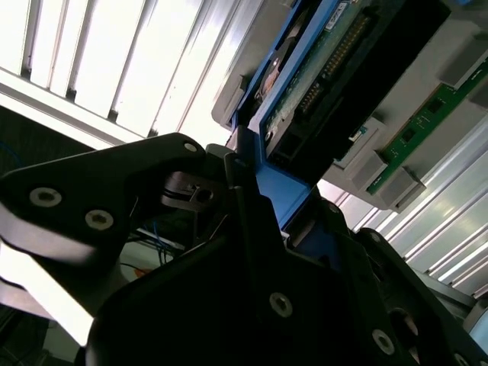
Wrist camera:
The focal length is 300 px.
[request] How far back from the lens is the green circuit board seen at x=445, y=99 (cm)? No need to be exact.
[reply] 23 cm.
